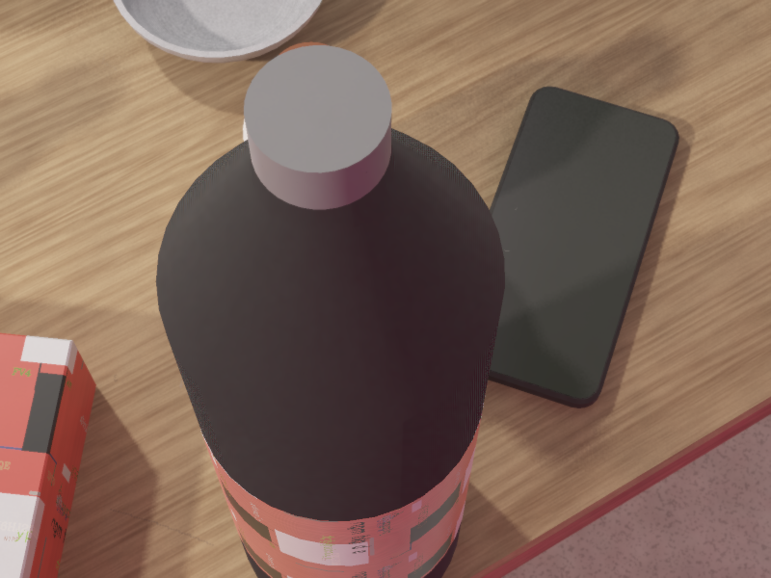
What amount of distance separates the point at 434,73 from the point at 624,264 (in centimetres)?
12.8

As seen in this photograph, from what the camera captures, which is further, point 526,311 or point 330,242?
point 526,311

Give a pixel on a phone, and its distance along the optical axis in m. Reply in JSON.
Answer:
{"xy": [573, 239], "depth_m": 0.617}

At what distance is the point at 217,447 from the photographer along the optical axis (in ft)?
1.319

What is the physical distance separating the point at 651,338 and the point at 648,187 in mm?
68

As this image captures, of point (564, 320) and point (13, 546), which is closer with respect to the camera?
point (13, 546)

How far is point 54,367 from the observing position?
547 mm

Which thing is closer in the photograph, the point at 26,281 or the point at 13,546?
the point at 13,546

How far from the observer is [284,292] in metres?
0.320

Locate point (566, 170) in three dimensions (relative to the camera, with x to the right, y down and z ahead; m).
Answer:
(0.079, -0.052, 0.630)

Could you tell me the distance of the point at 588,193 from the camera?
0.626 metres

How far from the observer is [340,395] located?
0.338m

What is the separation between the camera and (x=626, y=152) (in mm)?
634

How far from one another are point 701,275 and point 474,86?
134 millimetres

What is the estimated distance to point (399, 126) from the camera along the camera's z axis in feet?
2.129

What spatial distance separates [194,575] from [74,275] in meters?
0.142

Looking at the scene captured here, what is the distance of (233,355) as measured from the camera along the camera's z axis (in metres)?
0.339

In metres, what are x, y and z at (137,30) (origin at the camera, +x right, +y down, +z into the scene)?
(-0.110, -0.114, 0.638)
